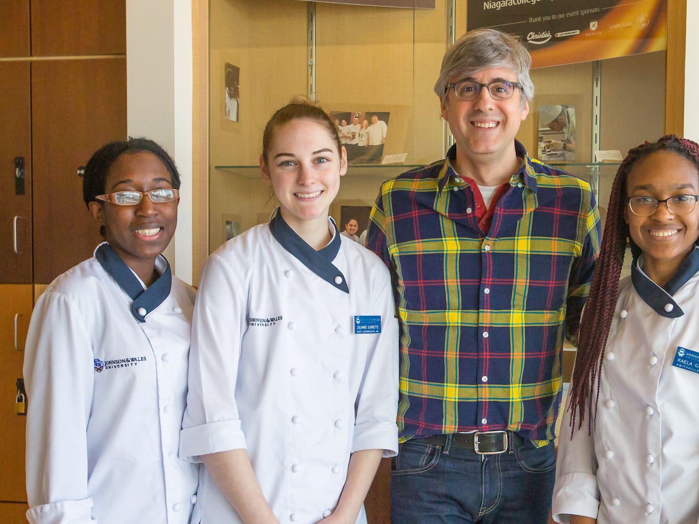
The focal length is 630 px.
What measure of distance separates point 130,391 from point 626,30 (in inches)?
77.3

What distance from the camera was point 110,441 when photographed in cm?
137

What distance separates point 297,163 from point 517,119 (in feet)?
1.87

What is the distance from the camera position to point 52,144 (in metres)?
2.58

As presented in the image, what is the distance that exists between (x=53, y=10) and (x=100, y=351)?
175cm

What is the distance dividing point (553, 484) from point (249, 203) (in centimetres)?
153

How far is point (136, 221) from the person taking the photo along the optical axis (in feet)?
4.93

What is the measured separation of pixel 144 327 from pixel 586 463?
1.03 meters

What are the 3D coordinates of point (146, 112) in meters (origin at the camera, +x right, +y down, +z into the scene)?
(-0.72, -0.53, 2.30)

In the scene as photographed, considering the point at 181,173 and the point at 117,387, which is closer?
the point at 117,387

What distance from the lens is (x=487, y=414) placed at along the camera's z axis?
1549mm

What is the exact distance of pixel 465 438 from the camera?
156 cm

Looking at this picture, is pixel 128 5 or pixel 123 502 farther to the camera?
pixel 128 5

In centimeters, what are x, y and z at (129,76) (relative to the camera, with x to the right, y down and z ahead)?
(-77, -66, 230)

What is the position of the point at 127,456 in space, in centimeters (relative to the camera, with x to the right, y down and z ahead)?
(-46, 41, 137)

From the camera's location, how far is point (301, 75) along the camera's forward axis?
2535 millimetres

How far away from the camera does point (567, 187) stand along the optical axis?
1.63 meters

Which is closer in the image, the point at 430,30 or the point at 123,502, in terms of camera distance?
the point at 123,502

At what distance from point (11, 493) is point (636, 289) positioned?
2525 millimetres

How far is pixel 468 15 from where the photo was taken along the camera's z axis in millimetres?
2379

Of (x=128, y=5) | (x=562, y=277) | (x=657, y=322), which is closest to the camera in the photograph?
(x=657, y=322)

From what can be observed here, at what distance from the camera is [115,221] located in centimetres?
151

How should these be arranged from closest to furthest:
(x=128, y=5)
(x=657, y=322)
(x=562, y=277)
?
1. (x=657, y=322)
2. (x=562, y=277)
3. (x=128, y=5)
